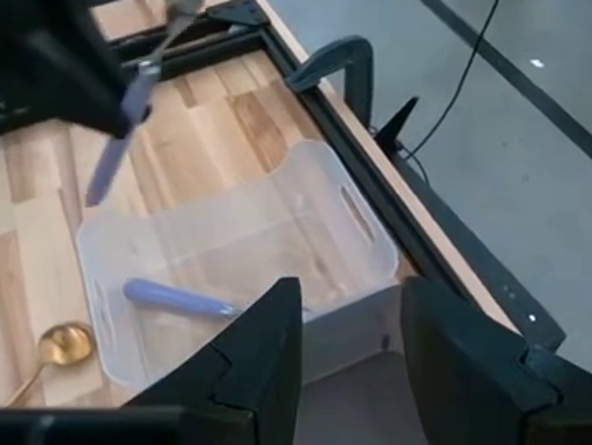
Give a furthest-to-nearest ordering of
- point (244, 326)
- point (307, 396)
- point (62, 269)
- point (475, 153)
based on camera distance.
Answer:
1. point (475, 153)
2. point (62, 269)
3. point (307, 396)
4. point (244, 326)

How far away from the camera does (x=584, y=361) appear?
1.218 metres

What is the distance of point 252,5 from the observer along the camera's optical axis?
62.7 centimetres

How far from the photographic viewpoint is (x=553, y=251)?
1386 millimetres

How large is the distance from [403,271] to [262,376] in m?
0.373

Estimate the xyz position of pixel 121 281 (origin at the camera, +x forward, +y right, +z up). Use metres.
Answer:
(0.449, -0.143, -0.048)

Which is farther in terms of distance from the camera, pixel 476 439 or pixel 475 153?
pixel 475 153

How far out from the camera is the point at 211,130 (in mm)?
542

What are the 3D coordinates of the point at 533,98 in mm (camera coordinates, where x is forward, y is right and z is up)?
(1718, 772, 402)

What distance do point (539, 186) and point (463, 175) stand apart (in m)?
0.214

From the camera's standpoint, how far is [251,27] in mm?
605

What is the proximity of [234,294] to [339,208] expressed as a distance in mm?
109

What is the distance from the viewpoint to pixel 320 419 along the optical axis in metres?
0.374

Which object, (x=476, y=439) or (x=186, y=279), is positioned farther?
(x=186, y=279)

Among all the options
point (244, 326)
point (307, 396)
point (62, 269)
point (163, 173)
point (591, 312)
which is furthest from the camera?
point (591, 312)

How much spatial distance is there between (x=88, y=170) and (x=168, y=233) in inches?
4.62

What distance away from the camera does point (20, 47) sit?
22.5 cm

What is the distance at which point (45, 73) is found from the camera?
0.766ft

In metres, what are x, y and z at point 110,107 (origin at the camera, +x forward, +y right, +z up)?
(0.247, -0.085, 0.053)

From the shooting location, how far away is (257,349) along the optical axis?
7.3cm

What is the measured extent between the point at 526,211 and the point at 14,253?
1.325 meters

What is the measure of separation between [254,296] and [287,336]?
358 millimetres

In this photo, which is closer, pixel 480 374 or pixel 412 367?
pixel 480 374
